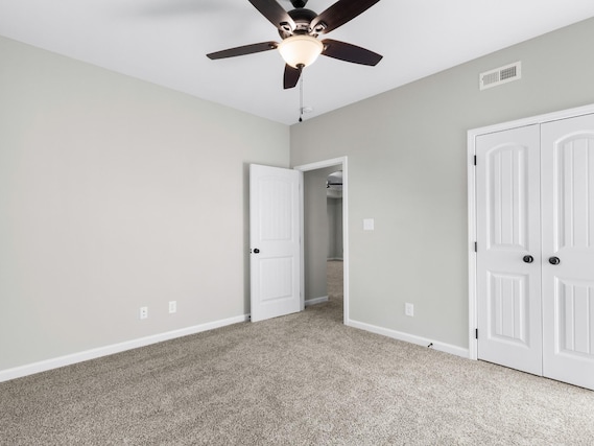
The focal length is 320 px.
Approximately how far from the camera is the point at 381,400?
2.28m

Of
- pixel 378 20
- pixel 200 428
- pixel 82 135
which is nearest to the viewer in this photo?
pixel 200 428

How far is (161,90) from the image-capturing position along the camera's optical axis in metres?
3.48

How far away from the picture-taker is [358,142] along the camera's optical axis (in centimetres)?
397

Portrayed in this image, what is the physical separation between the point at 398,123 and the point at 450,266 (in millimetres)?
1620

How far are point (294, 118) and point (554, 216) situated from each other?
3179mm

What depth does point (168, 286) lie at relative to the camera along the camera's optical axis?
351cm

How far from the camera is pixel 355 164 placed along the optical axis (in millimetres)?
3990

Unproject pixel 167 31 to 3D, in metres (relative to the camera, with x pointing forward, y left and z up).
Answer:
(2.51, 1.03, 1.52)

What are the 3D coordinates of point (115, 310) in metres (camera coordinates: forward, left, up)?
(3.12, 1.81, -0.87)

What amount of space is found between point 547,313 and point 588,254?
55 centimetres

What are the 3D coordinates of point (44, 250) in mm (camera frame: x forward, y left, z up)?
(2704, 2200, -236)

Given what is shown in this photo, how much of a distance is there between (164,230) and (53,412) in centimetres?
184

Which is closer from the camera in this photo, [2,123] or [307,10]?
[307,10]

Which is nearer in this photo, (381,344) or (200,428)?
(200,428)

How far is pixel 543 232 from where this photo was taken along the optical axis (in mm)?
2651

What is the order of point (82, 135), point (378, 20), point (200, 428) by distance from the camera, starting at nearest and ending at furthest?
point (200, 428) → point (378, 20) → point (82, 135)

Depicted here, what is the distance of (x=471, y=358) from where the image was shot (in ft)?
9.89

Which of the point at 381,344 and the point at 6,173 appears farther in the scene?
the point at 381,344

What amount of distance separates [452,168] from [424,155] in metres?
0.33

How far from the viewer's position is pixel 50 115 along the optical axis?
276 cm

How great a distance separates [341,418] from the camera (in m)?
2.06

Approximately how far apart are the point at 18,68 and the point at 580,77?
4491 millimetres
